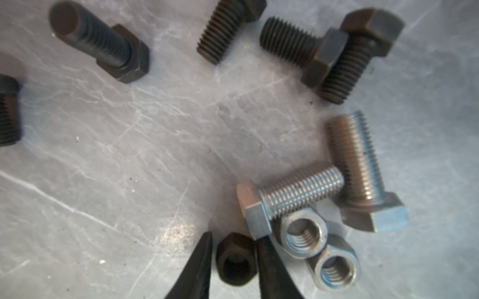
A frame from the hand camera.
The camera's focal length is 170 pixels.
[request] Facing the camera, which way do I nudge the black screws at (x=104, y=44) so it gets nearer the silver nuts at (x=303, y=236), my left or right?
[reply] Left
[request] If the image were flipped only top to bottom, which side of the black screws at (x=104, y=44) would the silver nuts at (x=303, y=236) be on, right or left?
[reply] Right
